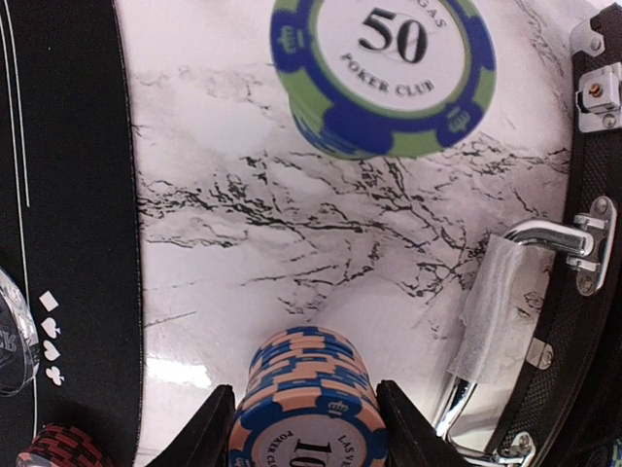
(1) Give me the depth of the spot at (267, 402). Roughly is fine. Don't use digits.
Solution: sixty-seven millimetres
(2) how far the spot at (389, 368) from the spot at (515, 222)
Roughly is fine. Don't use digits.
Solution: seventy-two millimetres
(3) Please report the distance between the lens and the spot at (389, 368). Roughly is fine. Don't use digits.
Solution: one hundred eleven millimetres
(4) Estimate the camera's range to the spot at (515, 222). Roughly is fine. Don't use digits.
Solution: one hundred nine millimetres
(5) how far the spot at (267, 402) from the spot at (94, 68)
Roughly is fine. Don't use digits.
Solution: one hundred fifteen millimetres
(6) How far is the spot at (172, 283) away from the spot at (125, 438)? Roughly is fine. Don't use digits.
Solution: seventy-three millimetres
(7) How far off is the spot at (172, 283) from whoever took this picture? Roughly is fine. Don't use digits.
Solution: one hundred two millimetres
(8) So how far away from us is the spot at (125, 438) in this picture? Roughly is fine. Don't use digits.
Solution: one hundred five millimetres
